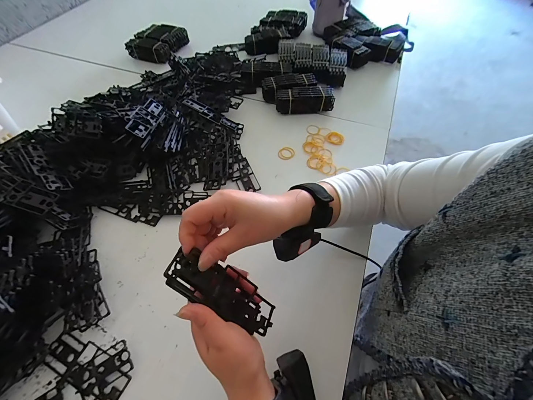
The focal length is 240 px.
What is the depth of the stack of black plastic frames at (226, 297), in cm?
24.8
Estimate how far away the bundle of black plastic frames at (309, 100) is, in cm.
54.7
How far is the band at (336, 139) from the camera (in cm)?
50.7
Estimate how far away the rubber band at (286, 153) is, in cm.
49.1
